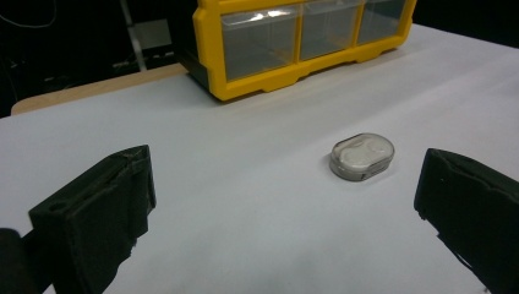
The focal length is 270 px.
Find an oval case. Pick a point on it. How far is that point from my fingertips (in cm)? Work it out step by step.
Where the fingertips would meet: pixel (282, 164), depth ≈ 11.4 cm
Oval case: pixel (362, 157), depth ≈ 24.4 cm
Ahead = object depth - fingertip depth = 24.4 - 11.4 = 13.0 cm
Right of the fingertips ≈ 8.5 cm
Down from the fingertips ≈ 0.2 cm
Total distance = sqrt(ahead^2 + right^2 + down^2) = sqrt(13.0^2 + 8.5^2 + 0.2^2) = 15.5 cm
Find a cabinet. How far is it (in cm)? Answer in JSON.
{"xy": [294, 42], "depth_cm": 36.8}
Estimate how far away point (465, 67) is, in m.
0.438
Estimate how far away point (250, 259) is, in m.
0.187
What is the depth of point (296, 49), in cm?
37.5
